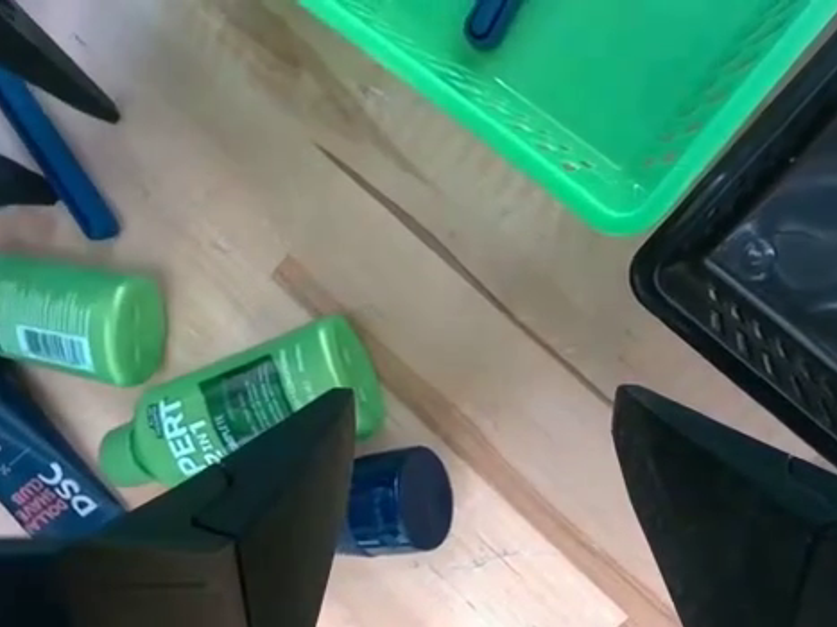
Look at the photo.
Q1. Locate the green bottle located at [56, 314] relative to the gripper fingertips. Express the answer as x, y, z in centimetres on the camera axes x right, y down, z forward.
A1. (-13.8, -2.0, 8.4)

